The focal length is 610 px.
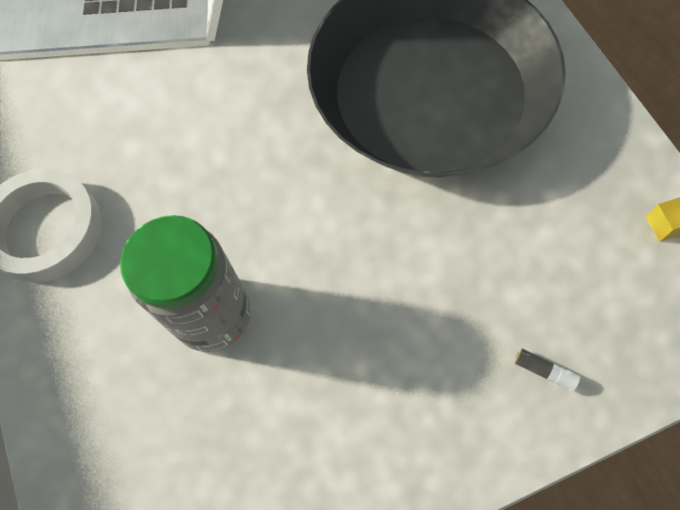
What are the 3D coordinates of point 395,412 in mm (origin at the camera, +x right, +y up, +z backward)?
(45, -128, -497)

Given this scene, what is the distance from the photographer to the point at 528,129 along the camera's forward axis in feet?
1.85

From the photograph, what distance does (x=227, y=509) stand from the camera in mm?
474

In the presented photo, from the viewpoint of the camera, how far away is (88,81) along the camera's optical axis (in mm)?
635

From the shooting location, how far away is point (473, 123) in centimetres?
59.4

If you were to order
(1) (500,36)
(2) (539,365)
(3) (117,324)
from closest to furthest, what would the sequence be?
(2) (539,365) → (3) (117,324) → (1) (500,36)

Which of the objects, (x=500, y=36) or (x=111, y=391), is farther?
(x=500, y=36)

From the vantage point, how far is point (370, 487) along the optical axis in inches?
18.76

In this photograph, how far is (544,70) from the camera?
58.6 cm

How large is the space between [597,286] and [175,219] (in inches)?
14.09

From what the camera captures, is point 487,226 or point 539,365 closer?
point 539,365

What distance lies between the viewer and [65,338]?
1.743ft

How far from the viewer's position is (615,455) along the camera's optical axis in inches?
43.64

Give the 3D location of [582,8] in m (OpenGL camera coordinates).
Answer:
(0.594, 0.604, -1.499)

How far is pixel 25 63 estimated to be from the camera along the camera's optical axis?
2.124ft

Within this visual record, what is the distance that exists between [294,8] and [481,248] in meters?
0.34

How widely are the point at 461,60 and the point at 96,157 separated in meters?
0.38

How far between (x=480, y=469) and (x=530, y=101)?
34.4cm

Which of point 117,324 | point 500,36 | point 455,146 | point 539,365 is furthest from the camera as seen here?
point 500,36

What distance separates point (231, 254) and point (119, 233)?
109 mm

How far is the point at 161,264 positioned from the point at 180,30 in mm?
338

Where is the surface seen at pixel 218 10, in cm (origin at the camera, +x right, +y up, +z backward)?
(-12.0, 24.0, -60.1)
